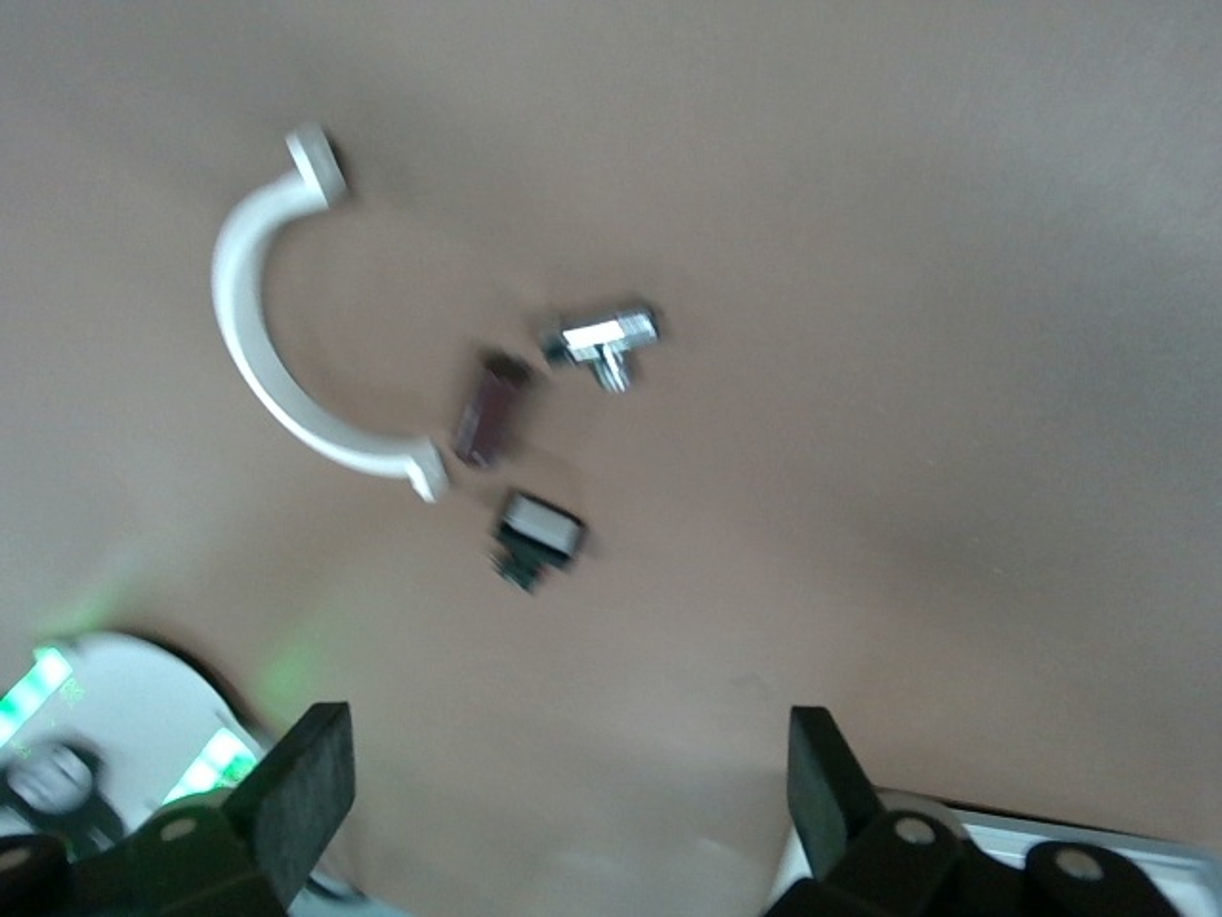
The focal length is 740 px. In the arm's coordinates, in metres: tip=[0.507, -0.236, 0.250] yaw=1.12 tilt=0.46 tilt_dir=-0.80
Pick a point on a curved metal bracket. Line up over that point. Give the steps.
Curved metal bracket: at (302, 191)
Spot straight below the gripper: (677, 342)
Gap right in the image: about -0.183 m
Gap up in the image: about 0.077 m
Image right, in the arm's axes = (cos(yaw), sin(yaw)) = (cos(1.12), sin(1.12)) = (0.436, 0.900)
Image up, in the arm's axes = (-sin(yaw), cos(yaw)) = (-0.900, 0.436)
Move = gap right * image right + gap up * image up = -0.183 * (0.436, 0.900) + 0.077 * (-0.900, 0.436) = (-0.149, -0.131) m
Goal = tip + move = (0.507, -0.236) + (-0.149, -0.131) = (0.358, -0.367) m
Distance to move = sqrt((-0.149)^2 + (-0.131)^2) = 0.198 m
Lined up before moving (within 0.02 m)? 0.198 >= 0.02, so no
